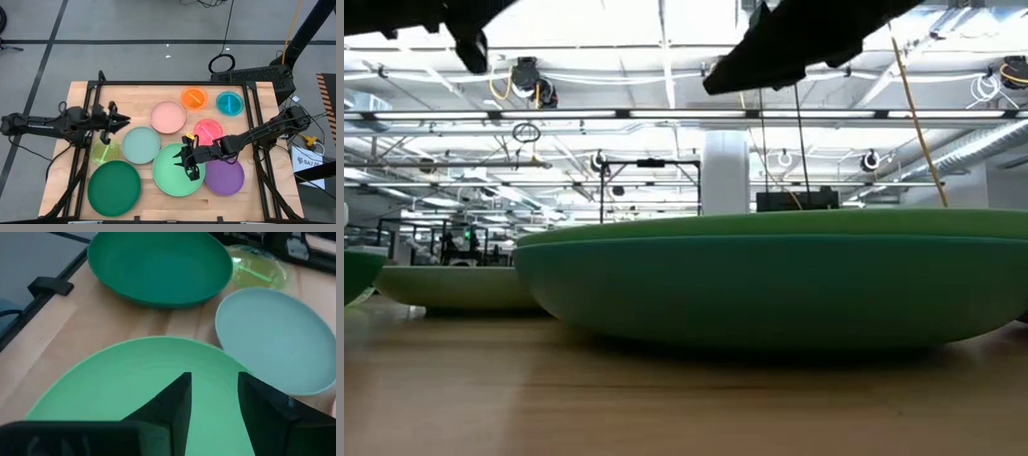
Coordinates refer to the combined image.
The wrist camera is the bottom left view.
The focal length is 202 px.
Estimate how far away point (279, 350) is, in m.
0.305
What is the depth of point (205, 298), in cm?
29.7
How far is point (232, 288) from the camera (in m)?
0.376
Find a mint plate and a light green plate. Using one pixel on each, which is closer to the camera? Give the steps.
Mint plate: at (277, 347), depth ≈ 30.8 cm
Light green plate: at (107, 388), depth ≈ 21.4 cm
Depths: 21.4 < 30.8
Closer to the camera: light green plate
